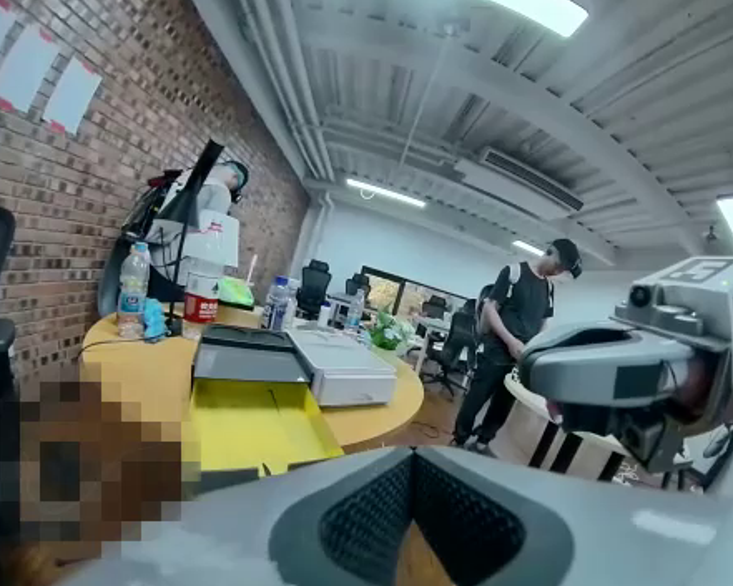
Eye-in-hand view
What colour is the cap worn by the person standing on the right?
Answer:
The cap is black.
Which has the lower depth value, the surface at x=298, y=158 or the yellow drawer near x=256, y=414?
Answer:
the yellow drawer near x=256, y=414
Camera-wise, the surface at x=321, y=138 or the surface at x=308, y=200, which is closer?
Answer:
the surface at x=321, y=138
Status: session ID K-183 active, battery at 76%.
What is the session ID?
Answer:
K-183
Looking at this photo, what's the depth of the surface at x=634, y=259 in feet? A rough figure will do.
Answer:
8 feet
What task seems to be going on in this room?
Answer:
People seem to be working with robotic grippers at tables, though the exact task isn't clear.
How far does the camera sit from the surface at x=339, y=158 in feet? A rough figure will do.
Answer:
11 feet
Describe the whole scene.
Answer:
This is an office-like room with a brick wall on the left, a white back wall and exposed pipes and strip lights overhead. A wooden-topped table holds bottles, a white box-like item and an open container with a yellow inside, while two people in caps stand in the room. Grey gripper parts fill the foreground, and office chairs can be seen further back.
